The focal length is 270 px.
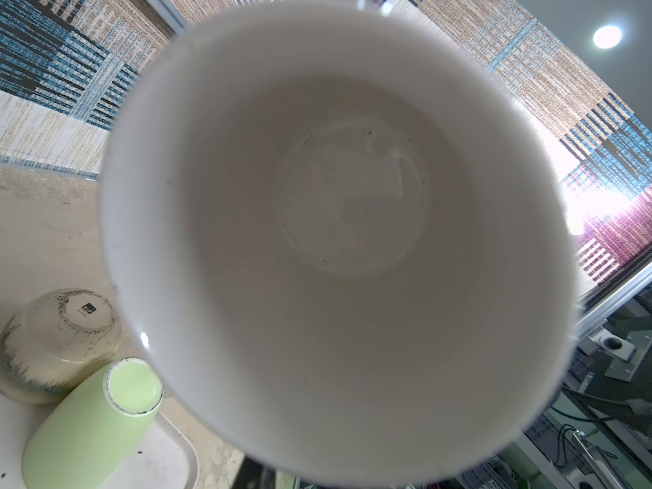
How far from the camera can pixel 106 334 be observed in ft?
0.900

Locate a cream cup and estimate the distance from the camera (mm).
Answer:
[55,342], 236 mm

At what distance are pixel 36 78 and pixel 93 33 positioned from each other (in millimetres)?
118

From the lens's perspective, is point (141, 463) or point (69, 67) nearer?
point (141, 463)

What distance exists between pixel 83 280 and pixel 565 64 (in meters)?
1.023

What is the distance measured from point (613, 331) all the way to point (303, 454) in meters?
0.900

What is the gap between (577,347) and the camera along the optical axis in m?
0.705

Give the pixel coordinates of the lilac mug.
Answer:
(346,236)

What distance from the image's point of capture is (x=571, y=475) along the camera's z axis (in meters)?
0.687

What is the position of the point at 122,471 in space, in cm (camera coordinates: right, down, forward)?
(-22.0, 23.0, 28.1)

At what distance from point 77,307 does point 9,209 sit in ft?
0.899

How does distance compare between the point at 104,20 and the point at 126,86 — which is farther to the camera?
the point at 126,86

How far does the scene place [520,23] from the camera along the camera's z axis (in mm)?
637

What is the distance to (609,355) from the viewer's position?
0.690m

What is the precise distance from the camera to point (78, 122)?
50.4 centimetres

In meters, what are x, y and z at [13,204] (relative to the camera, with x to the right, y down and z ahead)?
(-0.493, -0.058, 0.381)

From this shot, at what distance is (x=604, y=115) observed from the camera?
25.54 inches

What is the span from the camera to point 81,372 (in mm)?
254

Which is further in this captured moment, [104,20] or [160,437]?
[104,20]
